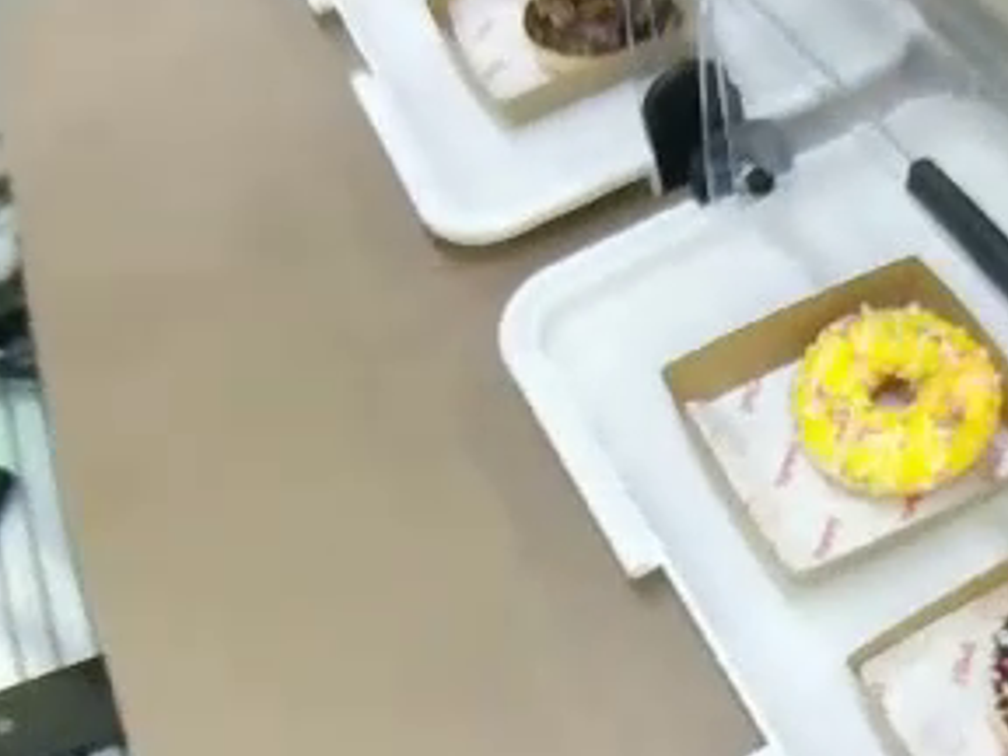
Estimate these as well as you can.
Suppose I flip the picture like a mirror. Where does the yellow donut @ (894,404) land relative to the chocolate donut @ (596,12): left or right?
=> left
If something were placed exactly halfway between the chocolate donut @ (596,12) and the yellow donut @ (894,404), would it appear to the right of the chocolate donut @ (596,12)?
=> yes
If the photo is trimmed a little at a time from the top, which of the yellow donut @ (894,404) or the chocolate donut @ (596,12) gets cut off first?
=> the chocolate donut
